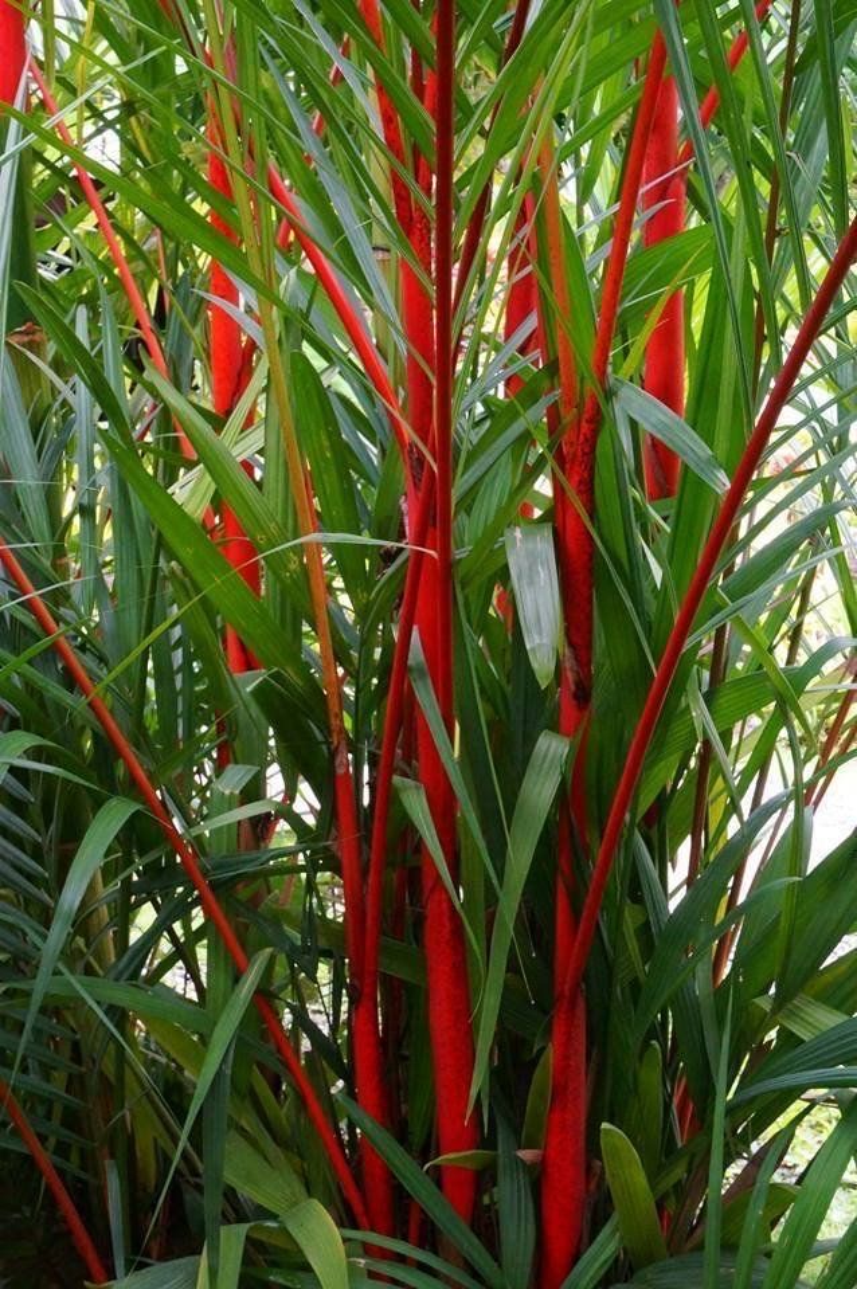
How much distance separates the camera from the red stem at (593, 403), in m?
Depth: 2.60 m.

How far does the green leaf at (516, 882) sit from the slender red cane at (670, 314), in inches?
Roughly 37 in in a straight line.

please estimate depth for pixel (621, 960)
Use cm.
Somewhere near 286 cm.

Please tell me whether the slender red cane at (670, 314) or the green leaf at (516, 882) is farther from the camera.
Probably the slender red cane.

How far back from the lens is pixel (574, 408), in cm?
About 264 cm.

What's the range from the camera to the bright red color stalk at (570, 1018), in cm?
Around 272 cm.

